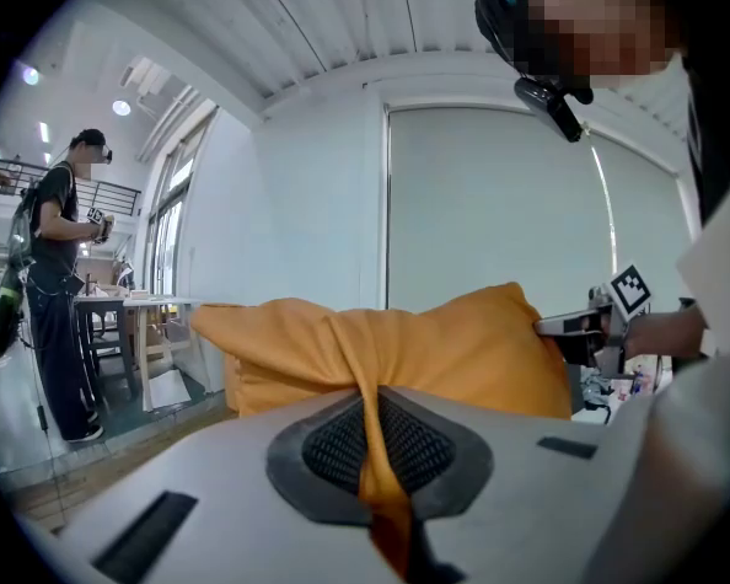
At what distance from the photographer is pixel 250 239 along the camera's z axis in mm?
1244

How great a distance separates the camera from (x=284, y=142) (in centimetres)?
118.0

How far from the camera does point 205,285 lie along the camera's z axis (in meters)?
1.431

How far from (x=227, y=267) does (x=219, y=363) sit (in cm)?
77.4

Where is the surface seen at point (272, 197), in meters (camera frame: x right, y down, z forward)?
(-0.680, -0.691, 1.187)

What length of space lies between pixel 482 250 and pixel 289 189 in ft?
4.315

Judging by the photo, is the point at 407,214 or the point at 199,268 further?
the point at 199,268

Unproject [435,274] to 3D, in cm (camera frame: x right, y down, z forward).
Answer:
(41.5, -10.2, 104.2)

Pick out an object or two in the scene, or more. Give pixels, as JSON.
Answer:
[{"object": "orange pillow", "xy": [379, 354]}]

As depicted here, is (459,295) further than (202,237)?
No

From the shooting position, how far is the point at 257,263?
121.3cm

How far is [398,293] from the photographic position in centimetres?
110.0

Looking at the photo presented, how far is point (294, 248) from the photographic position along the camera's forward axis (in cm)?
111.7

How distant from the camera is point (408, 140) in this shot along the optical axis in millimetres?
1082

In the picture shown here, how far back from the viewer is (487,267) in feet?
3.144

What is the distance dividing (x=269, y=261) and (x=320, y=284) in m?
0.441

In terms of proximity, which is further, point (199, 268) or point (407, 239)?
point (199, 268)

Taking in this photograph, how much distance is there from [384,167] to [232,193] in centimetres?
133.9
